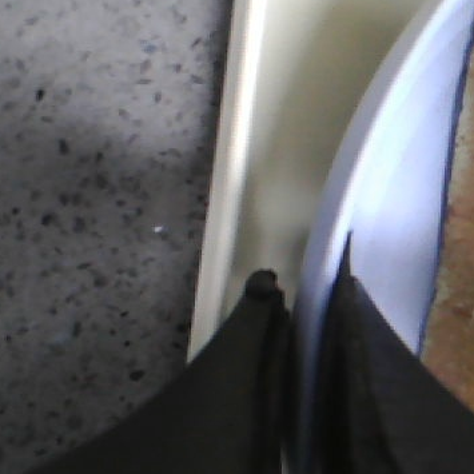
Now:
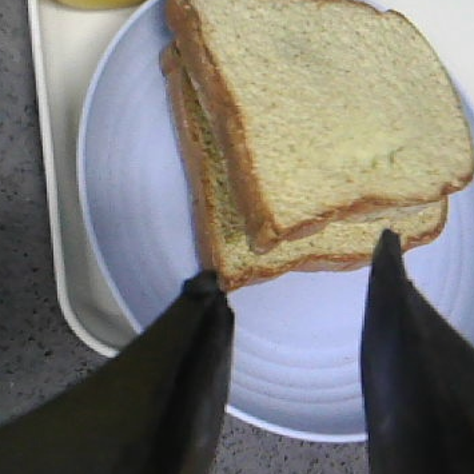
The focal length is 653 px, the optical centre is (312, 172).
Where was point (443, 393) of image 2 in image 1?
on the gripper
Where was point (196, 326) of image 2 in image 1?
on the gripper
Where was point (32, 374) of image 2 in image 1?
out of view
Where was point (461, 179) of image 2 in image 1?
out of view
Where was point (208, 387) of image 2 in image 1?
on the gripper
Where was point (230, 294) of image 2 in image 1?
hidden
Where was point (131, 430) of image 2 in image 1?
on the gripper
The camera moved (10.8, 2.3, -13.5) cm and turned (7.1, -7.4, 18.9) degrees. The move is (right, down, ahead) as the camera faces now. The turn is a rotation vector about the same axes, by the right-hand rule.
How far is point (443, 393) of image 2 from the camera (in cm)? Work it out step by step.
In image 1: it moves with the camera, so can't triangulate
Depth: about 8.0 cm
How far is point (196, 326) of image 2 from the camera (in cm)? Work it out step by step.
In image 1: it moves with the camera, so can't triangulate
Depth: about 9.8 cm
